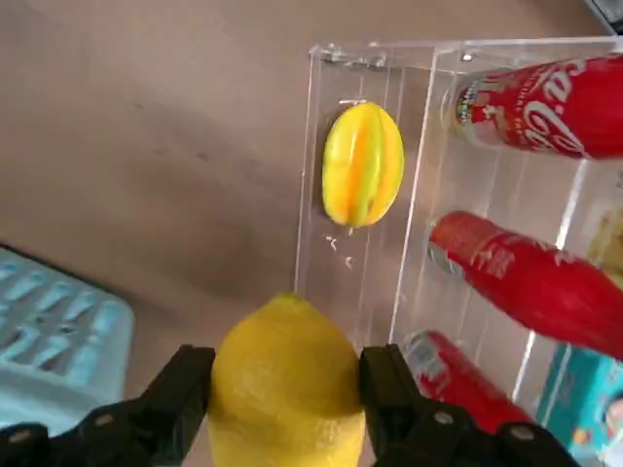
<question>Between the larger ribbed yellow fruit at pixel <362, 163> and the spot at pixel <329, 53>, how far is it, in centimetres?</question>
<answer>10.7cm.</answer>
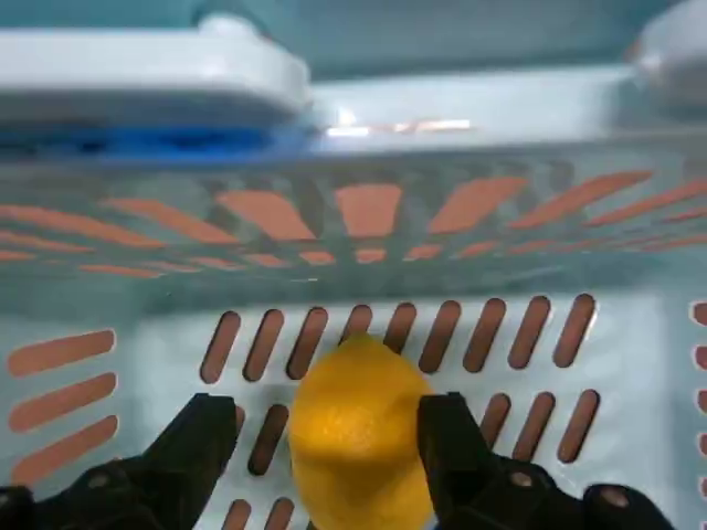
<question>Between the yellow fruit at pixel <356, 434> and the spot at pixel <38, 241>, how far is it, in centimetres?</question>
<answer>11.4cm.</answer>
